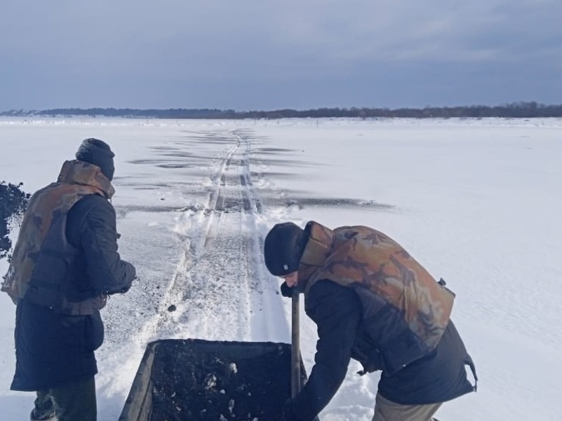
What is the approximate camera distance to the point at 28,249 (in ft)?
7.79

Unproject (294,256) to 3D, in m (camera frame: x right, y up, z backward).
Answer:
(0.05, -0.18, -2.09)

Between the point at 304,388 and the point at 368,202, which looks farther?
the point at 368,202

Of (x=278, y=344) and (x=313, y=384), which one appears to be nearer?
(x=313, y=384)

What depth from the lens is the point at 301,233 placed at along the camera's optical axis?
2138 mm

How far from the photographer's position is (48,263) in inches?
91.6

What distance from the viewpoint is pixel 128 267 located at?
2.55 m

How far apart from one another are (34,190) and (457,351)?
347 inches

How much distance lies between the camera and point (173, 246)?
6.48m

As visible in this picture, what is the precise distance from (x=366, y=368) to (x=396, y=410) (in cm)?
29

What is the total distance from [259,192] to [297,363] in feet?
26.6

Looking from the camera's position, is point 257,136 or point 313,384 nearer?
point 313,384

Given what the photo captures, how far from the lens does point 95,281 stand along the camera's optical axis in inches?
93.1

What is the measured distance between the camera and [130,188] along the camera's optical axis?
10725 millimetres

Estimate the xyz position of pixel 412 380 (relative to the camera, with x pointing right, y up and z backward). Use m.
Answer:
(0.54, -0.70, -2.26)

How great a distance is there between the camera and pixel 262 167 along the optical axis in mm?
15453

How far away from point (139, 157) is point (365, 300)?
54.7 feet

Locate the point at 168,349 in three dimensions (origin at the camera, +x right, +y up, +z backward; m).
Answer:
(-0.67, -0.83, -3.15)

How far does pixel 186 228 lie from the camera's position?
24.4 feet

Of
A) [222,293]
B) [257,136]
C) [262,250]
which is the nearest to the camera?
[222,293]

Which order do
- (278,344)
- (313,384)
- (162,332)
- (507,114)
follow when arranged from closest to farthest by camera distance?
(313,384)
(278,344)
(162,332)
(507,114)

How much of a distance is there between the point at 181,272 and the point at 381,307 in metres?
3.78

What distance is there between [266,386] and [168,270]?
262cm
